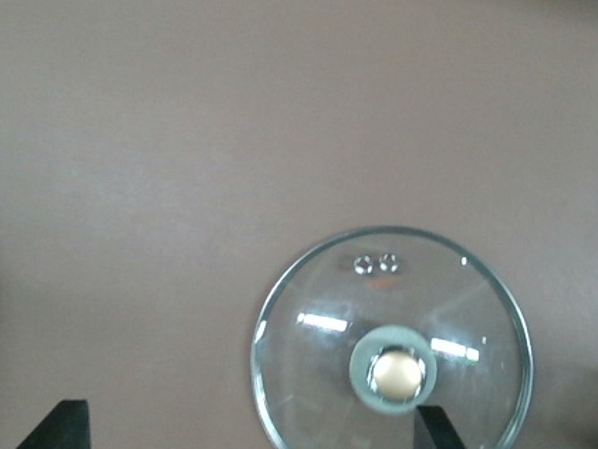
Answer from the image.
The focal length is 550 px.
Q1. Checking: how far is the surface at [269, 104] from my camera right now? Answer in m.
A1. Somewhere near 0.507 meters.

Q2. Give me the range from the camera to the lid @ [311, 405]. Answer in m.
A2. The lid @ [311, 405] sits about 0.481 meters away.

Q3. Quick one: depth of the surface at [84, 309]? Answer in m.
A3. It's 0.497 meters away.

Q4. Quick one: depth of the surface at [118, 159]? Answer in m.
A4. The camera is 0.508 meters from the surface at [118, 159].

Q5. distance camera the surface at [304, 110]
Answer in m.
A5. Its depth is about 0.505 meters.

